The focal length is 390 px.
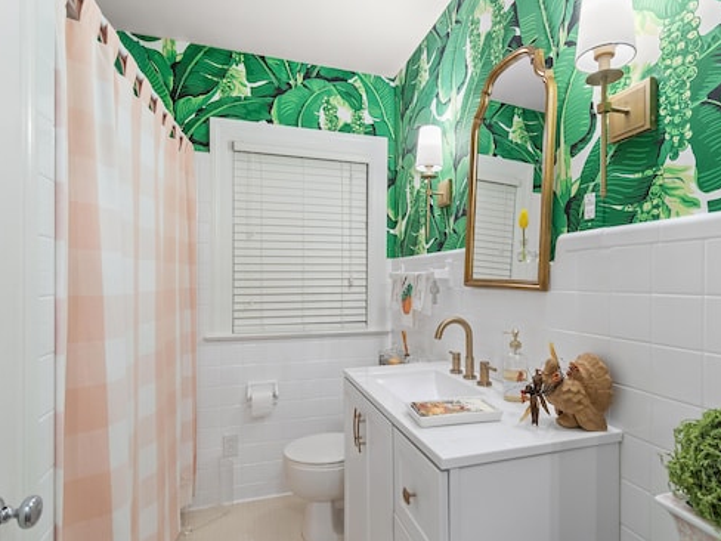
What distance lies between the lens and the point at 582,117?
1.13 metres

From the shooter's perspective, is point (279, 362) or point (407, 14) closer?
point (407, 14)

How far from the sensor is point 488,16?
1.60 meters

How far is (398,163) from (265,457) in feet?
6.64

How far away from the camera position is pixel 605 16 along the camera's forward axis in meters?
0.90

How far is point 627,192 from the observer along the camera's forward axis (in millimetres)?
972

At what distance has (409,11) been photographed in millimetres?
1986

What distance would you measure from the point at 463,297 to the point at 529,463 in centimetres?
90

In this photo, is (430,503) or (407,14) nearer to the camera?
(430,503)

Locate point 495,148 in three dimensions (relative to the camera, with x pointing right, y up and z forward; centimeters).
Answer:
(53, 47, 150)

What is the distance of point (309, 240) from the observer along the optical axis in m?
2.50

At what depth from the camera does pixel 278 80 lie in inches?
96.5

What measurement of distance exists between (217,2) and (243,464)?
97.5 inches

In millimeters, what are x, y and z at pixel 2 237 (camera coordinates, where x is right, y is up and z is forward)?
(-608, 55, 712)

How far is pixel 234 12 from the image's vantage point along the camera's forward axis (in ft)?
6.73

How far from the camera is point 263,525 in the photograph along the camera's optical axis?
2110 millimetres

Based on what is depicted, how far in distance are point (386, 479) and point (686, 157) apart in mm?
1162

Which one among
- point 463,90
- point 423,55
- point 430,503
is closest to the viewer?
point 430,503

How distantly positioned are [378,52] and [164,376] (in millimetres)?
2060

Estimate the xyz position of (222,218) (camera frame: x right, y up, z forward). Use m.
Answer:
(-0.80, 0.30, 2.37)

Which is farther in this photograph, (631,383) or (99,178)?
(99,178)

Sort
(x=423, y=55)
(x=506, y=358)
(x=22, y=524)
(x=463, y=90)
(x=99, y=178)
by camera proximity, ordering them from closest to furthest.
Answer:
(x=22, y=524), (x=99, y=178), (x=506, y=358), (x=463, y=90), (x=423, y=55)

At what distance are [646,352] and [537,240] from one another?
48 cm
